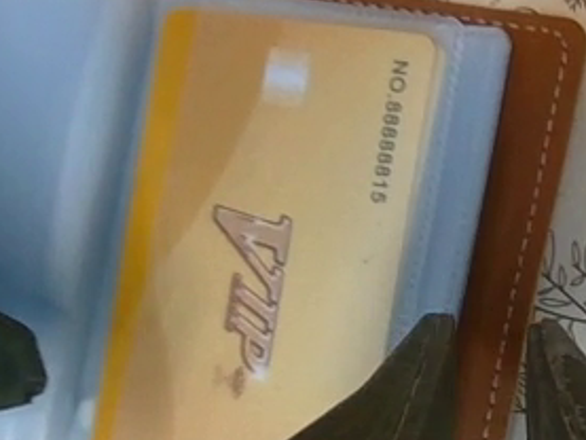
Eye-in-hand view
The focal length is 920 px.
**Question:** I want to know how far the spot at pixel (x=491, y=197) is from the camera. [cm]
**Answer:** 15.7 cm

**Question:** Which of the spot at pixel (x=400, y=102) and the spot at pixel (x=75, y=428) is the camera farther from?
**Answer:** the spot at pixel (x=75, y=428)

**Question:** Distance of the spot at pixel (x=498, y=242) from the lens in cm?
**Answer:** 15.7 cm

**Question:** Camera-to-spot at pixel (x=529, y=280) range in cm?
**Answer:** 15.5 cm

**Question:** Estimate depth: the spot at pixel (x=314, y=360). [cm]
**Answer:** 16.2 cm

**Question:** What's the depth of the spot at pixel (x=182, y=297) in this frame in cm?
**Answer:** 17.3 cm

